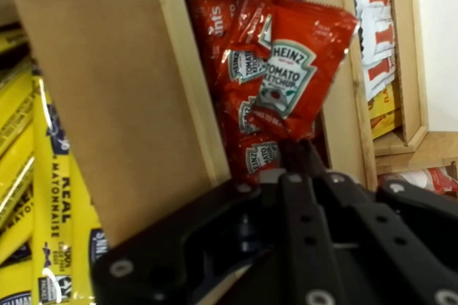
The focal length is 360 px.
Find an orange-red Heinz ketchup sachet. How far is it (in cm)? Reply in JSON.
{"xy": [315, 27], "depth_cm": 13.0}
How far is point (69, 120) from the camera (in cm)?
10.2
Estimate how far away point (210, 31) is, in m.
0.189
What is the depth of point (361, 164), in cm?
18.7
